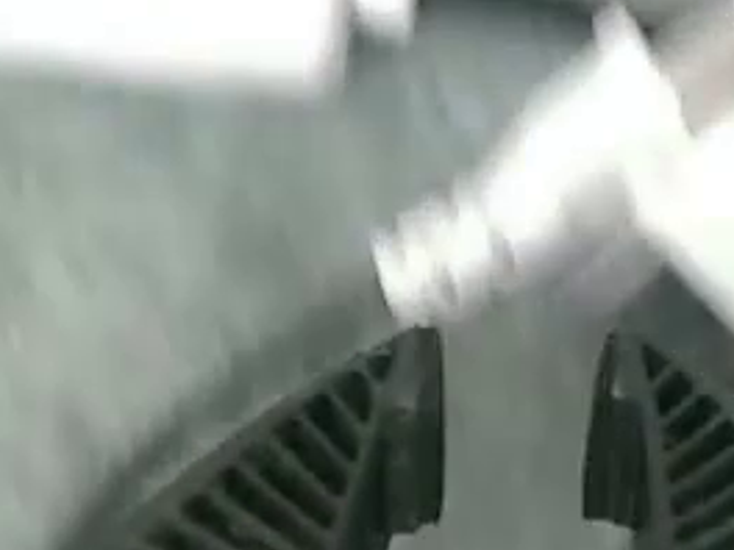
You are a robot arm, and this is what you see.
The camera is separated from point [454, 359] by 16 centimetres.
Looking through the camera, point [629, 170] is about 14 centimetres away.
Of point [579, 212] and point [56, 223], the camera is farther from point [56, 223].
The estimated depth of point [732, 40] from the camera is 14 centimetres.
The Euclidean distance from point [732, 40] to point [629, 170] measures 2 centimetres.
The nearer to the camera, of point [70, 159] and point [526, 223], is point [526, 223].
